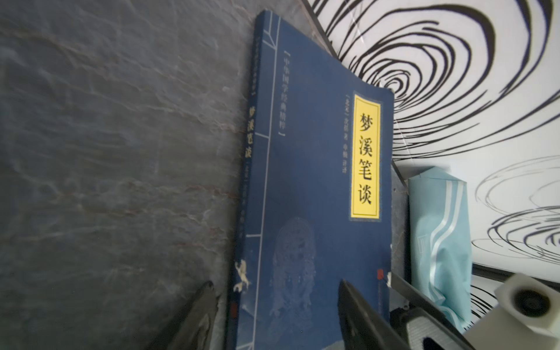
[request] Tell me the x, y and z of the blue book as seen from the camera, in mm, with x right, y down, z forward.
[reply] (24, 2, 128)
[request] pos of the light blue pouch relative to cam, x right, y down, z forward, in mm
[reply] (250, 93, 303)
